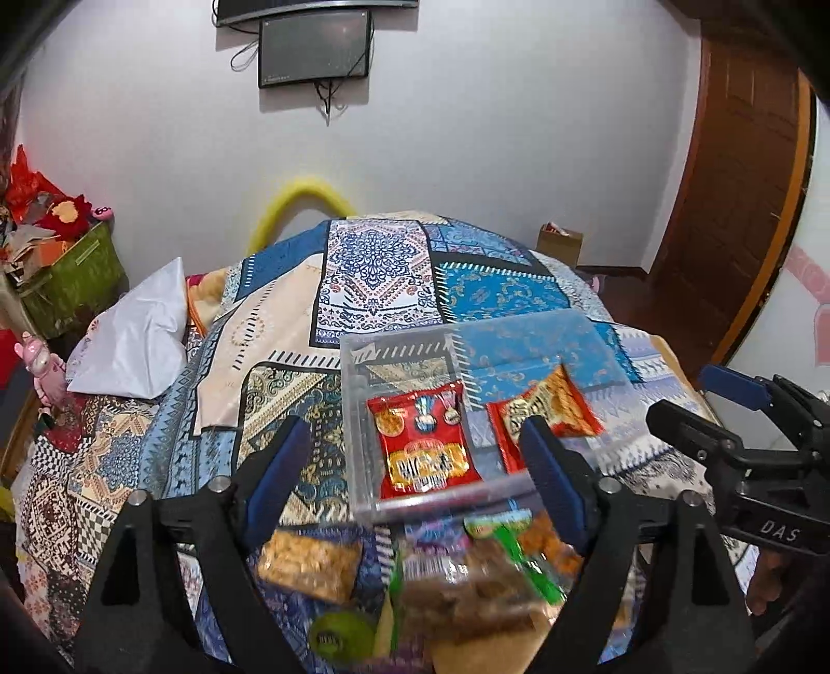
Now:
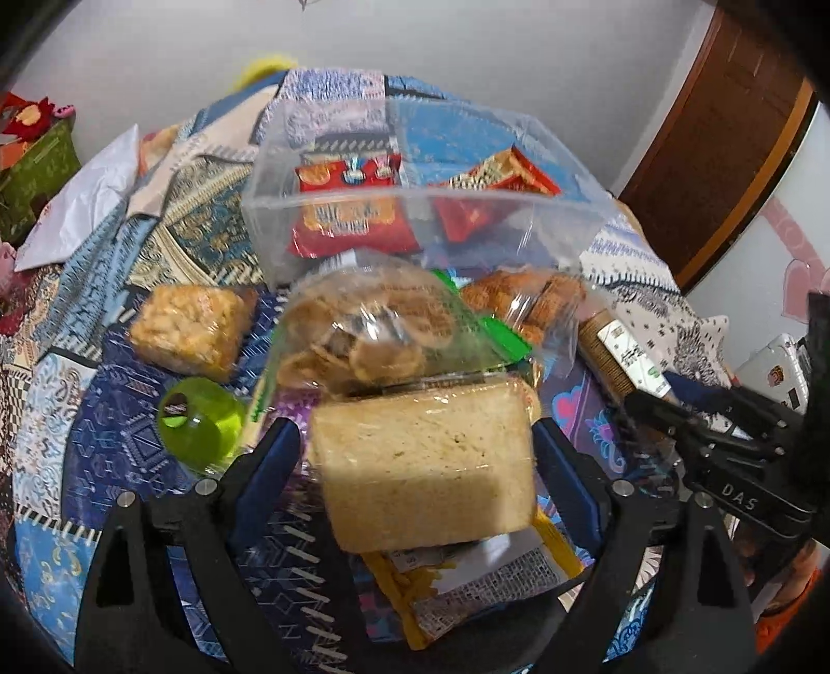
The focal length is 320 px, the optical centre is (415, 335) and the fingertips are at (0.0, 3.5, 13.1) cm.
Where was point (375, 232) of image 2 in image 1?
[451, 484]
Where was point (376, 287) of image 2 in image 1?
[467, 583]
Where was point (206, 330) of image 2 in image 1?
[331, 580]
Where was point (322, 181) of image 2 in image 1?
[399, 431]
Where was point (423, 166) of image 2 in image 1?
[480, 374]
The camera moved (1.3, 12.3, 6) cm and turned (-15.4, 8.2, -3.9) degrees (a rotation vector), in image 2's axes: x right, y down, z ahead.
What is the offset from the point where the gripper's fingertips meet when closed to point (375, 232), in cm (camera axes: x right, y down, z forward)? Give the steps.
Match in image 1: (451, 484)
Lens distortion: too large to triangulate
Depth ~ 17.8 cm
Right of the camera ~ -2.4 cm
Down from the camera ~ -6.0 cm
Offset = (right, down, depth) - fingertips = (-2.4, -6.0, 17.8) - (0.0, 3.5, 13.1) = (-2.4, -9.5, 4.7) cm
Between the fingers? no
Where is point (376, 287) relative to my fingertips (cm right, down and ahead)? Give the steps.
Match in image 1: (467, 583)
Lens distortion: too large to triangulate
Depth ~ 12.2 cm
Right of the camera = (x - centre x) * depth / focal length = (376 - 415) * 12.2 / 320 = -1.5 cm
Down from the camera = (y - centre y) * depth / focal length = (287 - 335) * 12.2 / 320 = -1.8 cm
Offset = (right, down, depth) - fingertips = (-1.5, -1.8, 12.2) - (0.0, 3.5, 13.1) = (-1.5, -5.3, -0.9) cm
Between the fingers? no
